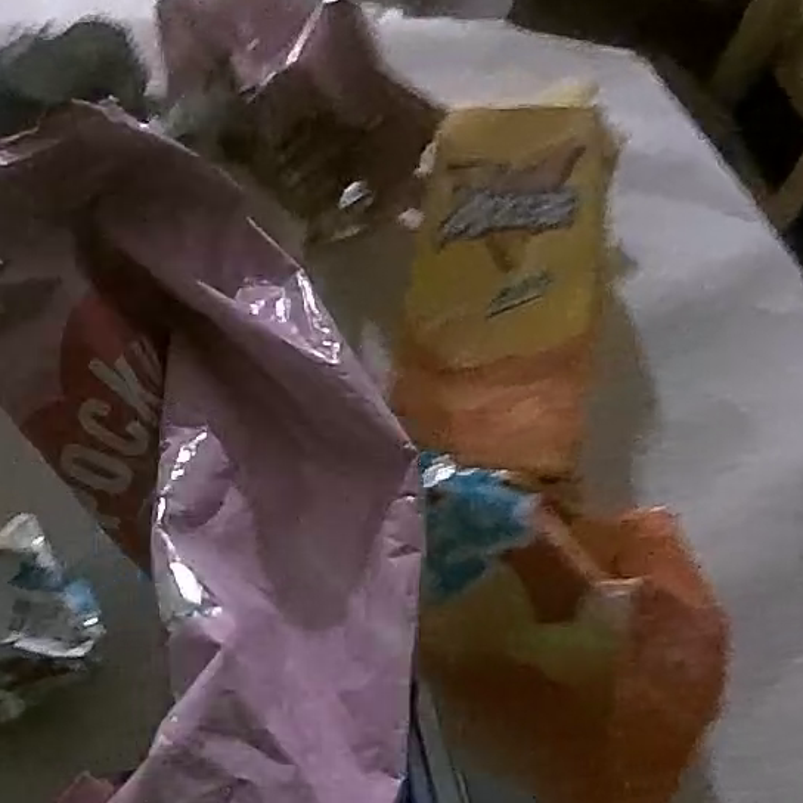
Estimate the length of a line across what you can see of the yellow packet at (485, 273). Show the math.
Real size ~ 5.9 cm
Endpoints: (410, 261), (609, 293)
Apparent size = sqrt((609 - 410)**2 + (293 - 261)**2) = 202 px
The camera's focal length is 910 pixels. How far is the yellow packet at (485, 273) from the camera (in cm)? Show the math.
Depth = focal length * real size / apparent size = 910 * 5.9 / 202 = 26.6 cm
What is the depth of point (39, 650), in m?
0.195
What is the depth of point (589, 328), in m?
0.239
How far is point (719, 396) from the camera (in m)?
0.329
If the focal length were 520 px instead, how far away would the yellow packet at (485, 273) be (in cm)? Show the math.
Depth = focal length * real size / apparent size = 520 * 5.9 / 202 = 15.2 cm
